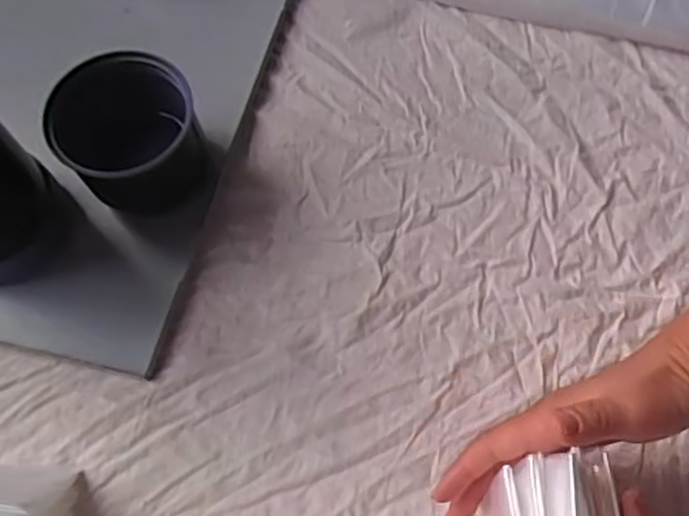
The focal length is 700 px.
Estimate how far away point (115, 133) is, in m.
0.436
